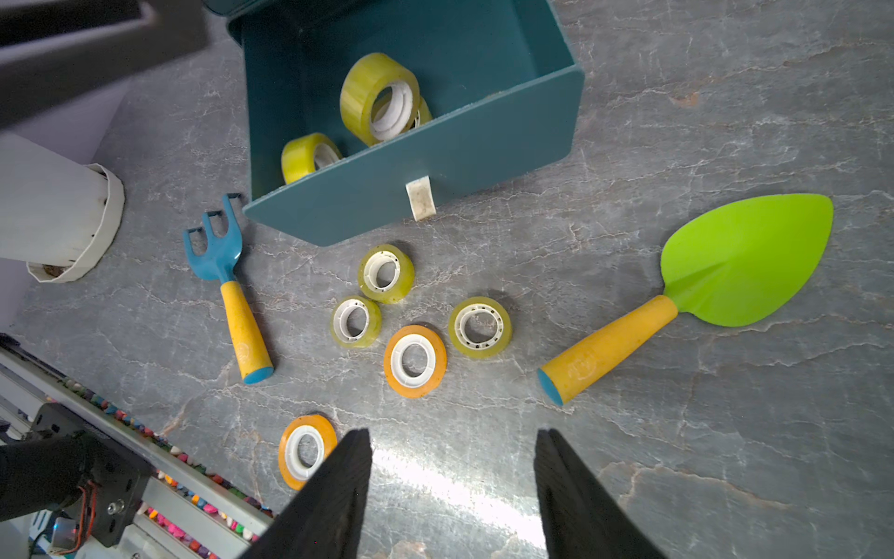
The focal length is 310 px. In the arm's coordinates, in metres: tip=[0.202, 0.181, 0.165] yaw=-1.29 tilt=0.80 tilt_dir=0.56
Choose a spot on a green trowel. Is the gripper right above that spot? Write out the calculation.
Green trowel: pixel (746, 262)
Where the gripper would land: (506, 405)
Gap right in the picture: about 0.167 m
Gap up in the picture: about 0.090 m
Picture right, in the arm's axes = (cos(yaw), sin(yaw)) = (cos(-1.29), sin(-1.29)) = (0.277, -0.961)
Picture up, in the arm's axes = (-sin(yaw), cos(yaw)) = (0.961, 0.277)
Move = gap right * picture right + gap up * picture up = 0.167 * (0.277, -0.961) + 0.090 * (0.961, 0.277) = (0.133, -0.136) m
New position = tip + move = (0.202, 0.181) + (0.133, -0.136) = (0.335, 0.045) m
Distance to move = sqrt(0.133^2 + (-0.136)^2) = 0.190 m
Lined up (within 0.02 m)? 0.190 >= 0.02, so no
